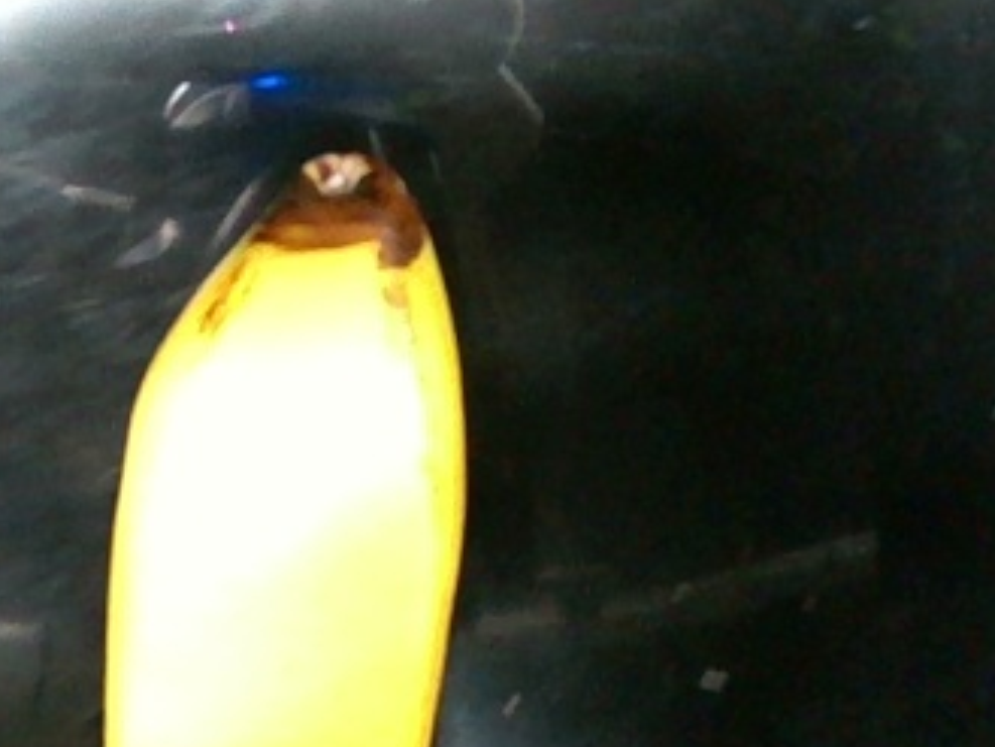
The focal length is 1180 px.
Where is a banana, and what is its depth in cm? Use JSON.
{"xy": [291, 485], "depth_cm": 10.5}
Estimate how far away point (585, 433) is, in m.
0.153
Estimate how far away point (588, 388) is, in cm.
15.1
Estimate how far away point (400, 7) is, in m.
0.135
